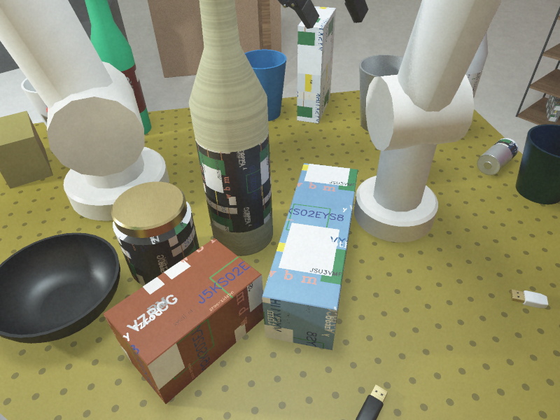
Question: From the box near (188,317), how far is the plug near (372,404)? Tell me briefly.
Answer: Somewhere around 176mm.

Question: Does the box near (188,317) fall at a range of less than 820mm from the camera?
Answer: Yes

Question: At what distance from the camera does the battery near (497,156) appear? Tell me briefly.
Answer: 588mm or so.

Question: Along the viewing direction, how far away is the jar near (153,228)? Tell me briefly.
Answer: It's about 405mm away.

